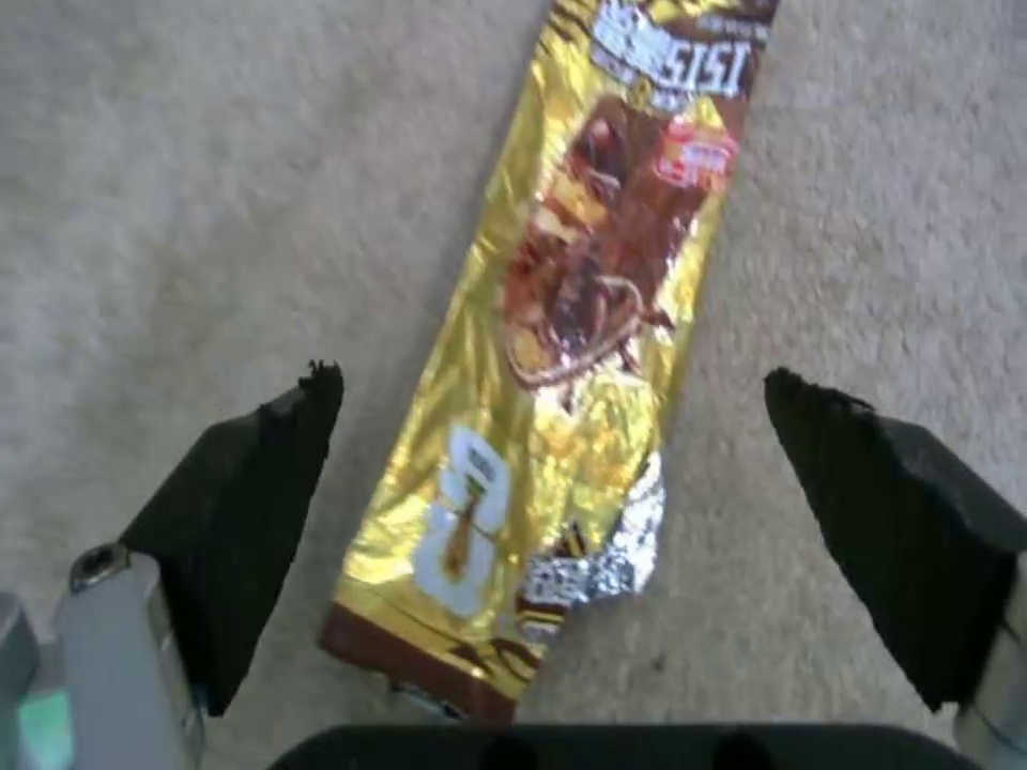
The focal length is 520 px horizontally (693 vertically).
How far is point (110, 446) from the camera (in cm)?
13.7
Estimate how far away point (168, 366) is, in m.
0.144
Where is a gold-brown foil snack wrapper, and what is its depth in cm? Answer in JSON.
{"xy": [515, 511], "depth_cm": 13.3}
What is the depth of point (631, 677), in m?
0.145
